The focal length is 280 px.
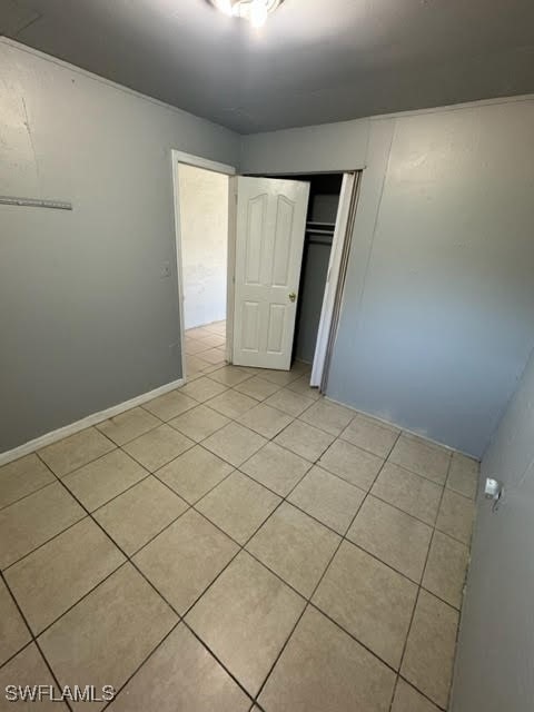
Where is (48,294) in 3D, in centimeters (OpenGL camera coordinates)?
(-141, 40, -183)

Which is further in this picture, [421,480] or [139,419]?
[139,419]

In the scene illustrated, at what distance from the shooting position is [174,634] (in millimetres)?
1124

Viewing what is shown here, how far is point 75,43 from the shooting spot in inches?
57.1

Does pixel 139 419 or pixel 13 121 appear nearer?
pixel 13 121

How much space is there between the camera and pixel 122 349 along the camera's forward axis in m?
2.34

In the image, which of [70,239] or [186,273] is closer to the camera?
[70,239]

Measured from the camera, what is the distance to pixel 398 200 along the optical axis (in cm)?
211

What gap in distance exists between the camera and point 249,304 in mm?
3186

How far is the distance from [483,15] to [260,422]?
8.17 feet

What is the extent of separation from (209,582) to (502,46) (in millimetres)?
2743

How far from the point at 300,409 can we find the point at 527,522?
185cm

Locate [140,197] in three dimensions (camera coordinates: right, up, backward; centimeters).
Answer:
(-95, 119, -213)

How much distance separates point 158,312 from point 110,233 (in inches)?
27.8

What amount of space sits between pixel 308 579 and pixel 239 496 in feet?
1.86

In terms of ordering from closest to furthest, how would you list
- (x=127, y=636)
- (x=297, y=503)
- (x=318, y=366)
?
1. (x=127, y=636)
2. (x=297, y=503)
3. (x=318, y=366)

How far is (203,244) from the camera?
439cm

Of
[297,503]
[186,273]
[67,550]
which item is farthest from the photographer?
[186,273]

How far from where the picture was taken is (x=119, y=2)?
1174 mm

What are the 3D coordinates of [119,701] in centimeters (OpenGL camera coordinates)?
(-50, -116, -96)

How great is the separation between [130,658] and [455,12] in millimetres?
2761

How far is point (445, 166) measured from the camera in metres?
1.90

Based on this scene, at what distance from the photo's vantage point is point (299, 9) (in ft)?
3.79
